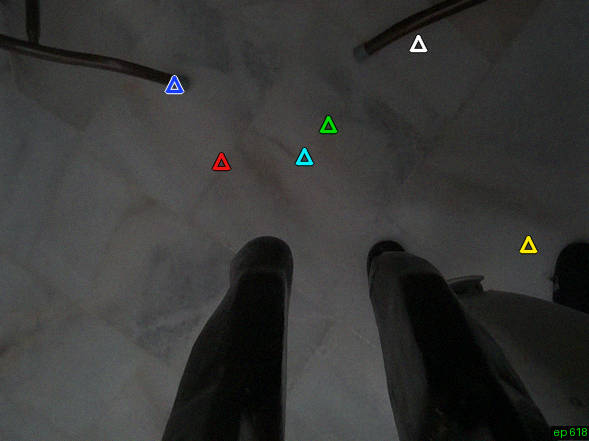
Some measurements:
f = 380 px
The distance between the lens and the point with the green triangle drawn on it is 63.5 cm.
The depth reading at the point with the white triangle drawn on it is 61.1 cm.
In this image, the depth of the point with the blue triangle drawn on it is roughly 67.0 cm.
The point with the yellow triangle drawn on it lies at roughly 59.1 cm from the camera.
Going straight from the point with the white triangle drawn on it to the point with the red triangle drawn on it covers 38.5 cm.
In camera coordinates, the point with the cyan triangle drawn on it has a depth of 64.1 cm.
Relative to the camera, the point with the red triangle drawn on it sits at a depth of 66.3 cm.
